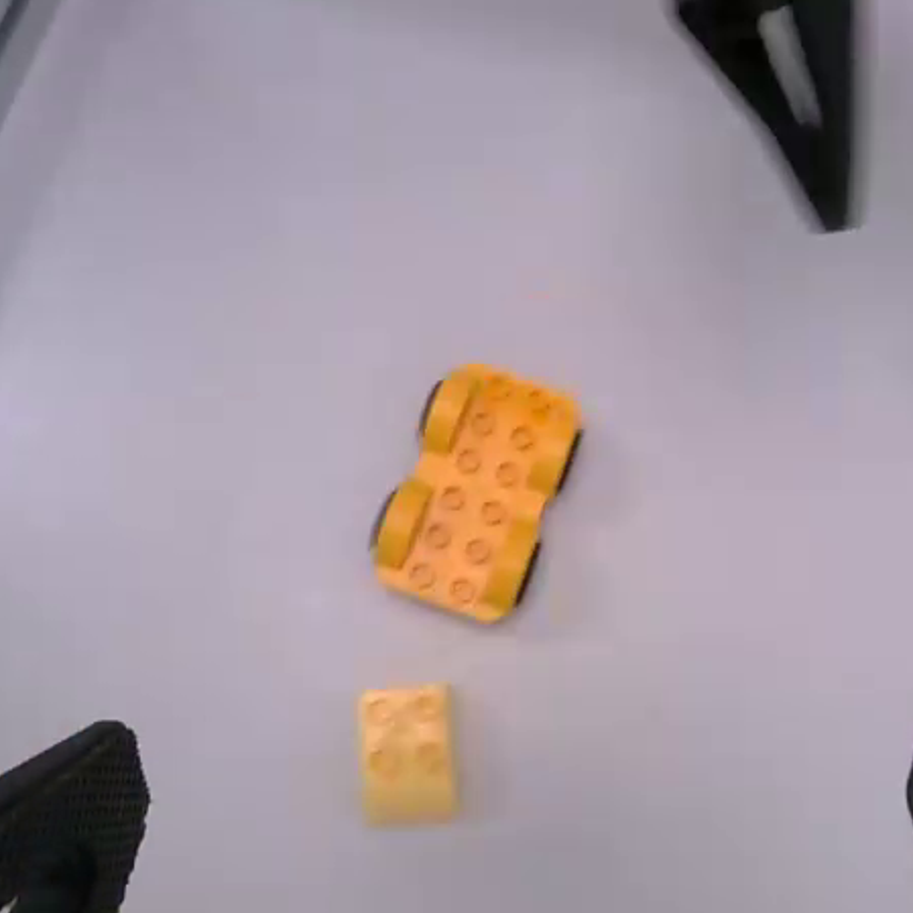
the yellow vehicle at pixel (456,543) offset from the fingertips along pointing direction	18 cm
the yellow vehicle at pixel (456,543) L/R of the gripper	left
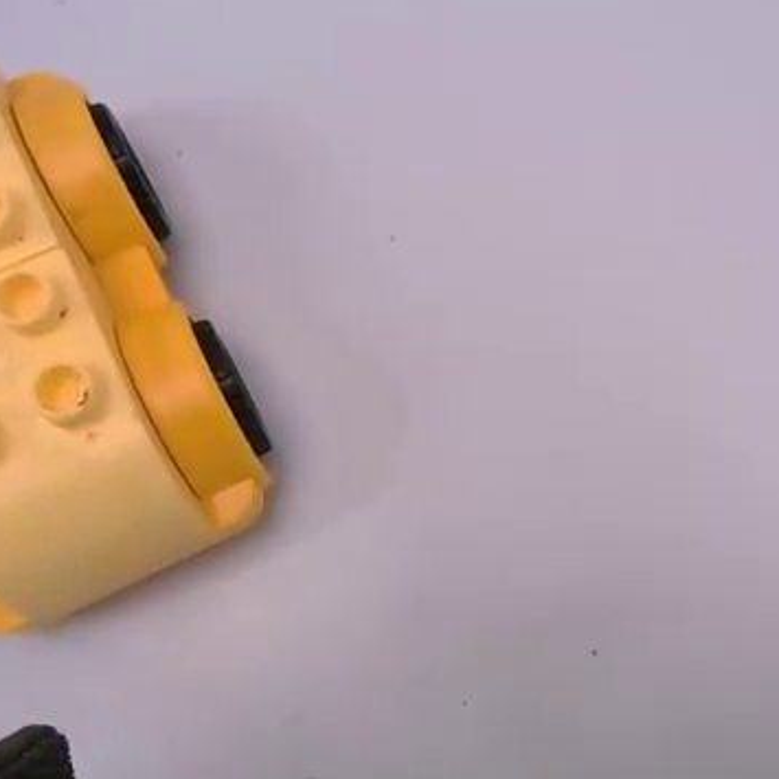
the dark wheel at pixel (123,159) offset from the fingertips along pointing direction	9 cm
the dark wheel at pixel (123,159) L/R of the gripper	left
